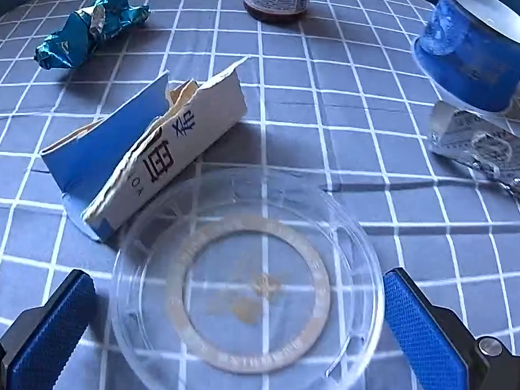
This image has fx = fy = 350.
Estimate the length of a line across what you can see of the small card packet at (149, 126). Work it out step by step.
Actual size ≈ 3.4 cm
Edges: (132, 98), (179, 172)
Apparent size = √((179 - 132)² + (172 - 98)²) = 88 px
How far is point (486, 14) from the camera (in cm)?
15.5
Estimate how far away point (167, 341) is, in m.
0.10
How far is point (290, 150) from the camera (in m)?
0.15
